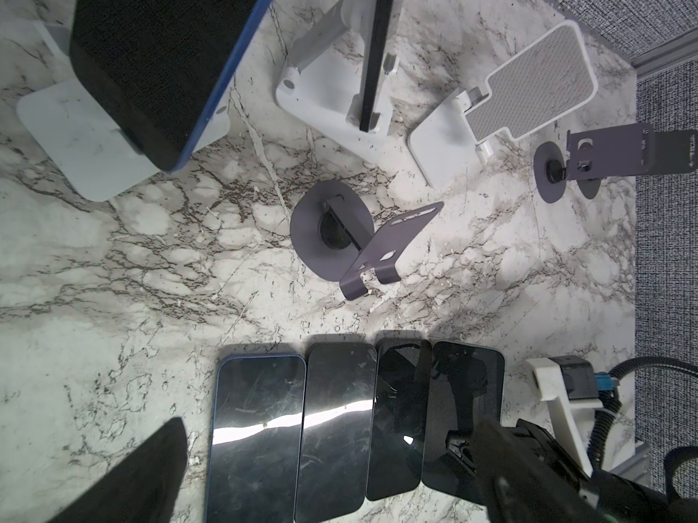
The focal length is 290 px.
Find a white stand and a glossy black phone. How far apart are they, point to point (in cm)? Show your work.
White stand: pixel (81, 138), depth: about 18.3 cm
Glossy black phone: pixel (259, 398), depth: about 23.0 cm
Gap in the image plane: about 19.9 cm
Depth gap = 23.0 - 18.3 = 4.7 cm
Total distance = sqrt(gap in the image plane^2 + depth gap^2) = sqrt(19.9^2 + 4.7^2) = 20.4 cm
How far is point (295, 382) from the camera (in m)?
0.244
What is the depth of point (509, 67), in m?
0.257
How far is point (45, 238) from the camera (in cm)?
18.1
